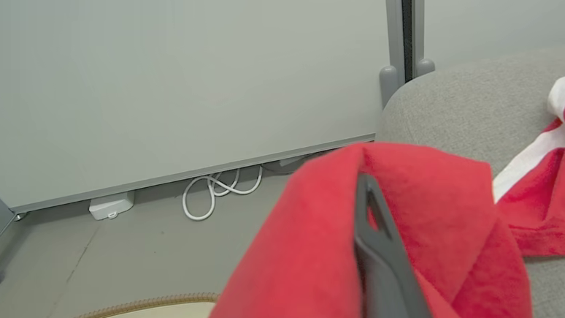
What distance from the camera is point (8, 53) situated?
2.367 ft

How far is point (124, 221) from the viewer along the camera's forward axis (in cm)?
93.0

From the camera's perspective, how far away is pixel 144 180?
90.5 centimetres

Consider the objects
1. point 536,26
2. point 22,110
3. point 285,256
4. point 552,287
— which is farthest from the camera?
point 22,110

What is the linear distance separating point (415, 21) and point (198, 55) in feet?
1.384

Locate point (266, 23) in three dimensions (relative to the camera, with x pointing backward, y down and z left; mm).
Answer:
(-677, -249, 28)

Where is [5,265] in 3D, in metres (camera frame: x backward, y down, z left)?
(-0.913, 0.245, 0.628)

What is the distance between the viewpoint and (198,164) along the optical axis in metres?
0.875

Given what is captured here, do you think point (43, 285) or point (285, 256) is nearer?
point (285, 256)

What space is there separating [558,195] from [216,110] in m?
0.680

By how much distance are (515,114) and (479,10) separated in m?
0.442

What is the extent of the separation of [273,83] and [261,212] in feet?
0.945

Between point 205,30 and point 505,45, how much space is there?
0.603m

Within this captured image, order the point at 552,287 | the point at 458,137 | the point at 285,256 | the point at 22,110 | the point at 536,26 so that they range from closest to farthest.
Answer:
the point at 285,256 < the point at 552,287 < the point at 458,137 < the point at 536,26 < the point at 22,110

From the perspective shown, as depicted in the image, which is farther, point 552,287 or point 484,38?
point 484,38

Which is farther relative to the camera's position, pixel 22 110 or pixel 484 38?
pixel 22 110

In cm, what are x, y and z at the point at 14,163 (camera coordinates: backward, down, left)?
(-87.4, 1.0, 57.5)

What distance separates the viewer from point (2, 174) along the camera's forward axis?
894 mm

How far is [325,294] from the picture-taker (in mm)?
64

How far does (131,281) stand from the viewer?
774 mm

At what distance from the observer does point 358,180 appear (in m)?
0.094

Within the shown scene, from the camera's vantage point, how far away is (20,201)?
3.092ft

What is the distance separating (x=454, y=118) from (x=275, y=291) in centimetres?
34.0
